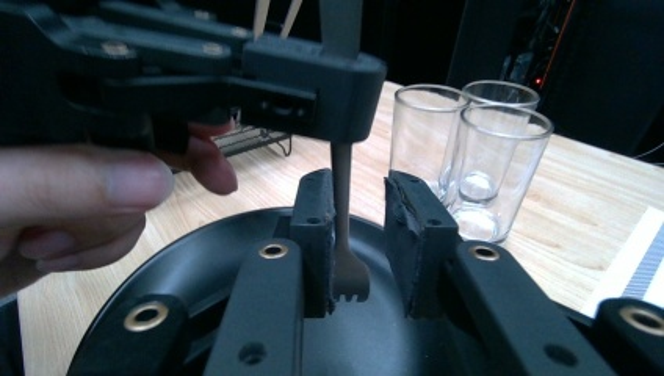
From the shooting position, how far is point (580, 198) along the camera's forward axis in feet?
1.160

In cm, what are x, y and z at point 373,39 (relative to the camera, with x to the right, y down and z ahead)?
(17.9, -62.4, 142.9)

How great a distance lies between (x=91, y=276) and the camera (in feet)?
0.876

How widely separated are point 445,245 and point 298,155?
0.348 m

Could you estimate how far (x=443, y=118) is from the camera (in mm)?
269

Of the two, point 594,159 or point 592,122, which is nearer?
point 594,159

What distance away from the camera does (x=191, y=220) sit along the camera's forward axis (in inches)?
12.77

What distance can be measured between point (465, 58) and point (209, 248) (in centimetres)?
145.1

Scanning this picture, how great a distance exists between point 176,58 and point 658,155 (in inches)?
83.59

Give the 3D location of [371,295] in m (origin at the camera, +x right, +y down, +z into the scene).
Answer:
(0.028, 0.072, 0.229)

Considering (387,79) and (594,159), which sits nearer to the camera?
(594,159)

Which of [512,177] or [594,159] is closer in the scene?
[512,177]

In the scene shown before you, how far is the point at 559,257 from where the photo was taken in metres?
0.283

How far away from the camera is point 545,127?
0.810 feet

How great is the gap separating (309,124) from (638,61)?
5.755ft

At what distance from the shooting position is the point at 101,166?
0.082m

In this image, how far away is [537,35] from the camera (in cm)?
166.4
